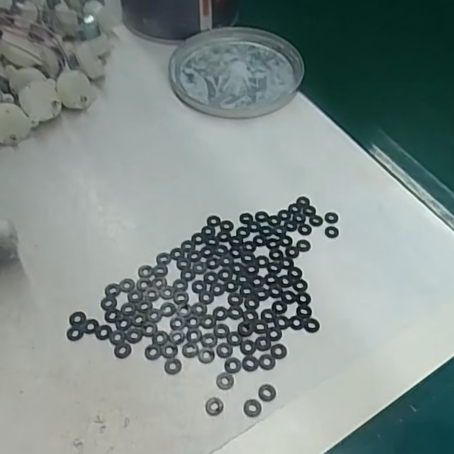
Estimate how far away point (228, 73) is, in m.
0.476
